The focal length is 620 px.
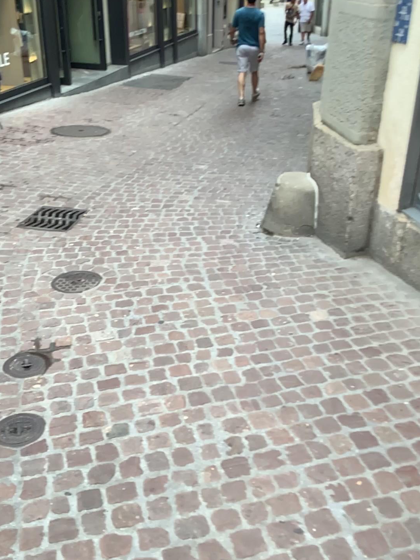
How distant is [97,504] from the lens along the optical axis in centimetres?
212

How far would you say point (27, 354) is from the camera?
296cm

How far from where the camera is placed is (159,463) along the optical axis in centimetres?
230

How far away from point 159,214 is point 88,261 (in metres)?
0.97

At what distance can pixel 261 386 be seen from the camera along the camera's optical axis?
8.90ft

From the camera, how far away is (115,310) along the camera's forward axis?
3.36m

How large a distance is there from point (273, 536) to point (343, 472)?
1.29 ft

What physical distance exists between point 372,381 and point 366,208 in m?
1.43

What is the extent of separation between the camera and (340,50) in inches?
148

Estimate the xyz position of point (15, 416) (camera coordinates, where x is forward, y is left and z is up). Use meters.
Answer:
(2.55, 0.79, -0.55)

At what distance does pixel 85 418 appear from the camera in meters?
2.53

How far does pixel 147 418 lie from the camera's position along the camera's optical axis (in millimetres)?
2527

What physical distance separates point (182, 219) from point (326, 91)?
1.42m

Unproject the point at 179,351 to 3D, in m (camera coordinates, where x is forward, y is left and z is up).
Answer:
(2.97, 0.15, -0.34)

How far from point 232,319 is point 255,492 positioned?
1214 millimetres

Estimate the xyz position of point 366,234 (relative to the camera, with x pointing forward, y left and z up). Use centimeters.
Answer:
(391, -100, 29)

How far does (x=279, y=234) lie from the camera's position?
14.1 ft

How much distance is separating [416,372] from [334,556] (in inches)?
43.9

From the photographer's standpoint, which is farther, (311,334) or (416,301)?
(416,301)
